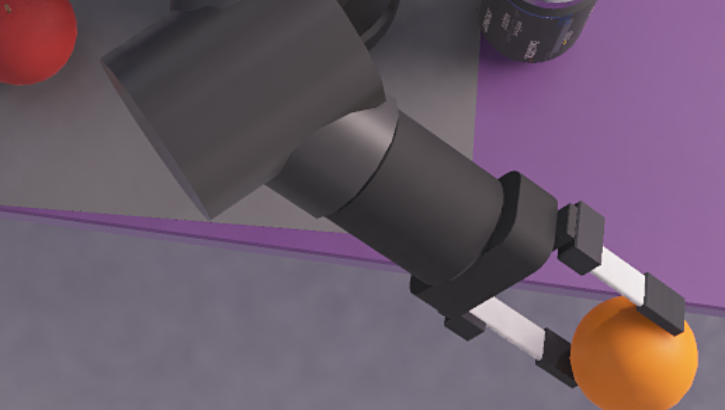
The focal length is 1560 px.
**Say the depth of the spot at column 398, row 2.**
103.3 centimeters.

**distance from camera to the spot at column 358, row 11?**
101.5 centimeters.

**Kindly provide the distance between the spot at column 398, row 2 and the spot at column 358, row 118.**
28.4 centimeters.

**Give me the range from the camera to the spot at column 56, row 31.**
98.6 centimeters.

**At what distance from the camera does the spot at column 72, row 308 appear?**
190.1 centimeters.

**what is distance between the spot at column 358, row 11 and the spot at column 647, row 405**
32.2 centimeters.

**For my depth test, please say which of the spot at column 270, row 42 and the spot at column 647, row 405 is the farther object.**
The spot at column 647, row 405.

